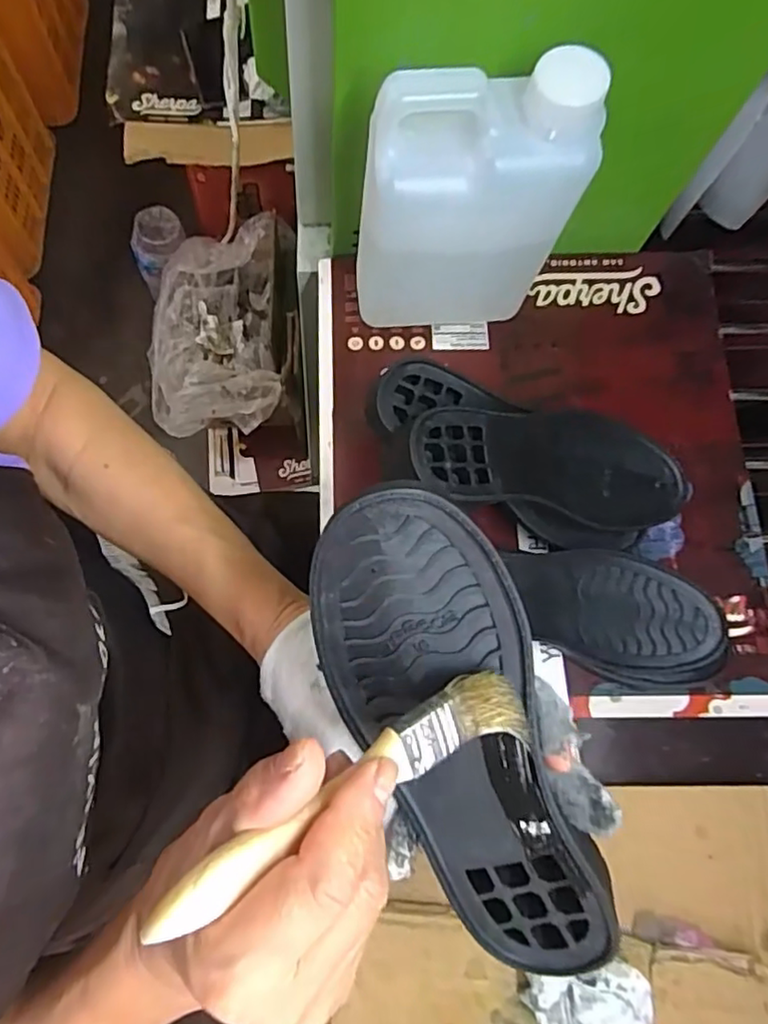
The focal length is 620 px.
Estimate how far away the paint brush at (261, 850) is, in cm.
20.7
